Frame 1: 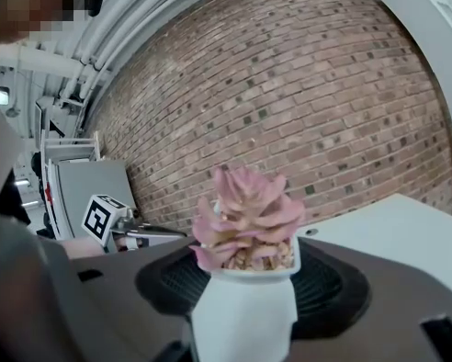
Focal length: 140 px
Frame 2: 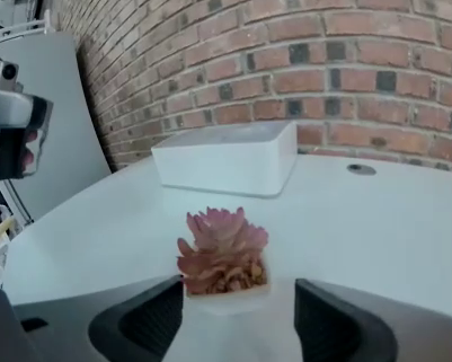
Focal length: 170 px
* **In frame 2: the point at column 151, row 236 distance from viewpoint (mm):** 227
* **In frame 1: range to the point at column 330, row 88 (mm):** 426
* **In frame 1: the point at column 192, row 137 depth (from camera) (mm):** 769
